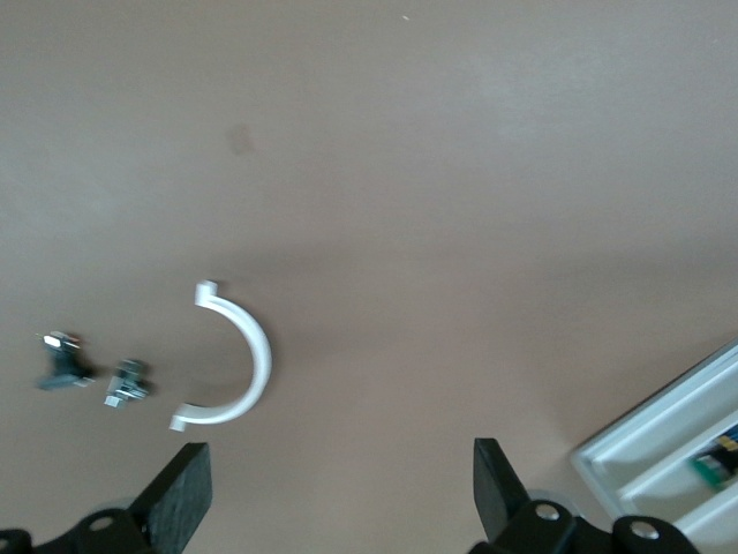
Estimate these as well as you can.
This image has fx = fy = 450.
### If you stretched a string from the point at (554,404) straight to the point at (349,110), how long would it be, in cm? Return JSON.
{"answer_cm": 42.9}

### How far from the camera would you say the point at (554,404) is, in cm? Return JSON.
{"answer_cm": 55.9}

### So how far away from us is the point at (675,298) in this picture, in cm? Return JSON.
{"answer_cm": 52.4}

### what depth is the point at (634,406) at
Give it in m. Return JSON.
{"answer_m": 0.559}

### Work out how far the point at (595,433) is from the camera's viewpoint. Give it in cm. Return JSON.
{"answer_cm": 56.8}

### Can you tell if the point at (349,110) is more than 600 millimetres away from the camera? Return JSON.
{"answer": false}

